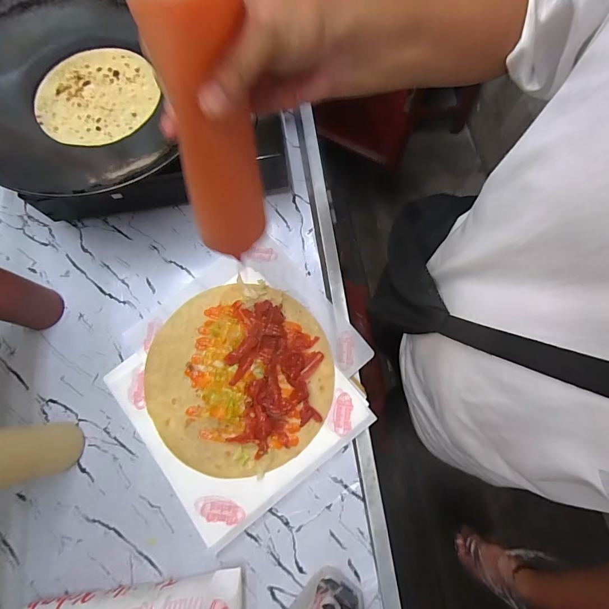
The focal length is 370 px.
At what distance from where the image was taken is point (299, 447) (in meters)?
0.462

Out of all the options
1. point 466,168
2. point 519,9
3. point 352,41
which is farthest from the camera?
point 466,168

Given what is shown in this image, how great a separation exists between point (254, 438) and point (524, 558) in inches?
17.39

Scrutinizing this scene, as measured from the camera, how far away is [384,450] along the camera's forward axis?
1.333 meters

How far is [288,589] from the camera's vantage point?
1.423 feet

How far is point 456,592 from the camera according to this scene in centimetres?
167.0

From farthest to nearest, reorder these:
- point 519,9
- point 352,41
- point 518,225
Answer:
point 519,9 → point 518,225 → point 352,41

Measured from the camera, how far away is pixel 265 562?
44.0 centimetres

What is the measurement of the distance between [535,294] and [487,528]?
1.363 m

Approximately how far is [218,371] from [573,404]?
37.5cm

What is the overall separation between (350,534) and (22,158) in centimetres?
58.5

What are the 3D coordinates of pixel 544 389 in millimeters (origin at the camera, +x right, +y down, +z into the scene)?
(173, 61, 265)

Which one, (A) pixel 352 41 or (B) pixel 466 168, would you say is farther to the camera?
(B) pixel 466 168

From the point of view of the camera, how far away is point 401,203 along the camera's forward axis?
184.6 centimetres

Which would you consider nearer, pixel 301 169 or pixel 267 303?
pixel 267 303

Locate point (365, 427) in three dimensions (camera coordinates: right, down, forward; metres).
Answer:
(0.077, 0.156, 0.465)

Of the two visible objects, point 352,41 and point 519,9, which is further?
point 519,9

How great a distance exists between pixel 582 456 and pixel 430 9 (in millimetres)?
327

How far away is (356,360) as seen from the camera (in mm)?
492

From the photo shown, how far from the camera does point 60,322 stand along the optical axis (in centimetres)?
51.1

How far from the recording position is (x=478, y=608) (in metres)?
1.633

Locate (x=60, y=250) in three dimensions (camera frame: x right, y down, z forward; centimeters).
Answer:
(-35.5, -7.8, 53.5)

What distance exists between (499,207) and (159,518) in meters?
0.506
